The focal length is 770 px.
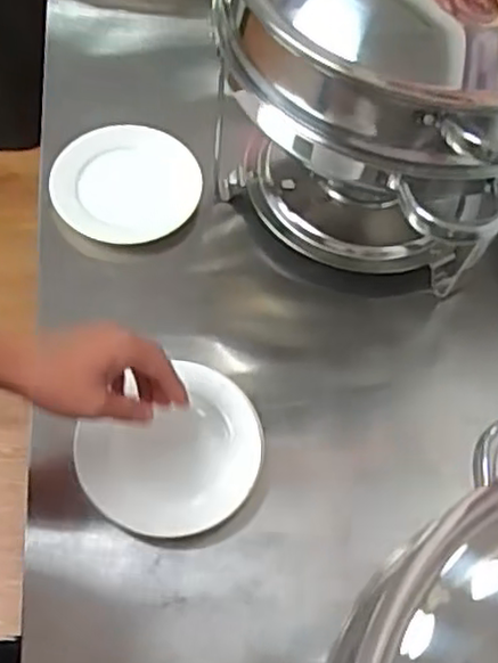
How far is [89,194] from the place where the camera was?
2.620 ft

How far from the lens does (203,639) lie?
59.9 cm

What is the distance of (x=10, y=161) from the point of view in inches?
74.31

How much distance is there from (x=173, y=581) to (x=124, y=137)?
0.477 meters

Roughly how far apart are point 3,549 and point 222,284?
30.41 inches

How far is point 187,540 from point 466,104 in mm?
389

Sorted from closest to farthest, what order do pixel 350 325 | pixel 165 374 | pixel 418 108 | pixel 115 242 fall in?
pixel 418 108, pixel 165 374, pixel 115 242, pixel 350 325

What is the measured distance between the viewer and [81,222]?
782 mm

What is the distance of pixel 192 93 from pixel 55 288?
0.698 m

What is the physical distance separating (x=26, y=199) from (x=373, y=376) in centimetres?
119.4

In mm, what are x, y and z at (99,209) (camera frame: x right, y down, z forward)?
(-158, -128, 795)

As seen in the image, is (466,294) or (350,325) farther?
(350,325)

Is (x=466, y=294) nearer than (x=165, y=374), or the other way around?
(x=165, y=374)

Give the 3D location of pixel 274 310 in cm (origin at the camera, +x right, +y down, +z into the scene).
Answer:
(2.9, -2.7, 99.5)

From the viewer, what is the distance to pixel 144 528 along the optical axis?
0.624m

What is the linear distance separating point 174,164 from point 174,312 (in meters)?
0.232

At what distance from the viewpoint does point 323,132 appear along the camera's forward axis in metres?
0.583

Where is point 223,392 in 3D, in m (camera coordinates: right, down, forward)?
(-0.024, 0.055, 0.688)

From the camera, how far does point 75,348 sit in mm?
532

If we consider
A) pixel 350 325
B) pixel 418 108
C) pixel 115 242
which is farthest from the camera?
pixel 350 325

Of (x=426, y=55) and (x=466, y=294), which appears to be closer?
(x=426, y=55)

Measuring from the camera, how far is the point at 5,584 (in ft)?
4.569

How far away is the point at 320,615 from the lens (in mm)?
609
